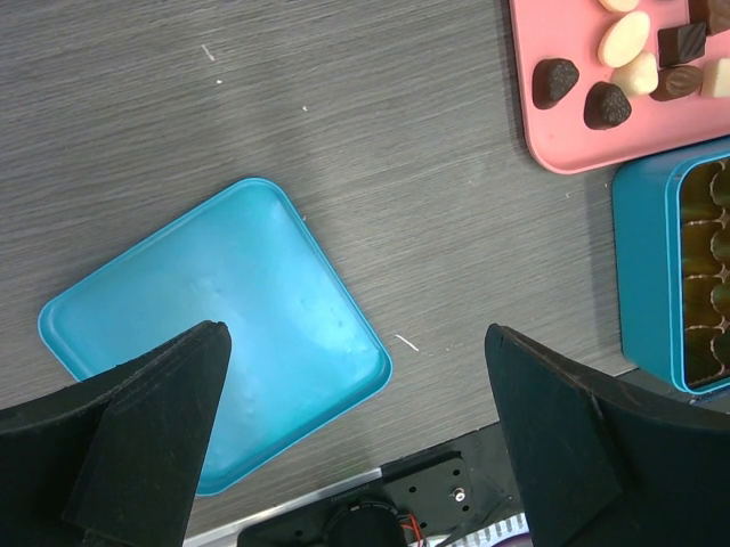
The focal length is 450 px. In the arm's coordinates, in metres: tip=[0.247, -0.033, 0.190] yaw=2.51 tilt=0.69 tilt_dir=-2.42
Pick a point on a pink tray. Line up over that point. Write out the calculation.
Pink tray: at (566, 29)
Going straight down, the gripper lands at: (314, 251)
Gap right in the picture ≈ 0.179 m
Gap up in the picture ≈ 0.155 m
Picture right, in the arm's axes = (cos(yaw), sin(yaw)) = (cos(2.51), sin(2.51)) = (-0.807, 0.590)
Picture up, in the arm's axes = (-sin(yaw), cos(yaw)) = (-0.590, -0.807)
Move = gap right * picture right + gap up * picture up = 0.179 * (-0.807, 0.590) + 0.155 * (-0.590, -0.807) = (-0.236, -0.019) m
New position = tip + move = (0.247, -0.033) + (-0.236, -0.019) = (0.011, -0.052) m
Distance to move = sqrt((-0.236)^2 + (-0.019)^2) = 0.237 m
Lined up already (within 0.02 m)? 0.237 >= 0.02, so no
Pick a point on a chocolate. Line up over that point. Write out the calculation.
Chocolate: at (556, 74)
Going straight down, the gripper lands at: (314, 251)
Gap right in the picture ≈ 0.166 m
Gap up in the picture ≈ 0.120 m
Picture right, in the arm's axes = (cos(yaw), sin(yaw)) = (cos(2.51), sin(2.51)) = (-0.807, 0.590)
Picture up, in the arm's axes = (-sin(yaw), cos(yaw)) = (-0.590, -0.807)
Move = gap right * picture right + gap up * picture up = 0.166 * (-0.807, 0.590) + 0.120 * (-0.590, -0.807) = (-0.205, 0.001) m
New position = tip + move = (0.247, -0.033) + (-0.205, 0.001) = (0.042, -0.032) m
Distance to move = sqrt((-0.205)^2 + 0.001^2) = 0.205 m
Lined up already (within 0.02 m)? 0.205 >= 0.02, so no
